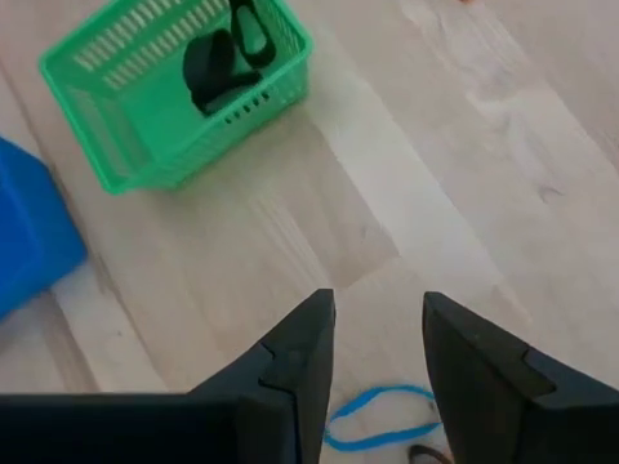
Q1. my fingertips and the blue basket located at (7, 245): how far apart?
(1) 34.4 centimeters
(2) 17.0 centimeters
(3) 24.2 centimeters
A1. (1) 34.4 centimeters

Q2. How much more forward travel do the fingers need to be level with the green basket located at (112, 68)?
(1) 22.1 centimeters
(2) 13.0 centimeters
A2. (1) 22.1 centimeters

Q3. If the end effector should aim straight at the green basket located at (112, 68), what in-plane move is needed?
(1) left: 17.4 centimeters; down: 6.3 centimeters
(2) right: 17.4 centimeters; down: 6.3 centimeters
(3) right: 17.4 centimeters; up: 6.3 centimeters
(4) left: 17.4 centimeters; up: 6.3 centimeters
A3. (4) left: 17.4 centimeters; up: 6.3 centimeters

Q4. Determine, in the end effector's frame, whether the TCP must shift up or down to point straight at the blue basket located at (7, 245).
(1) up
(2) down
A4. (2) down

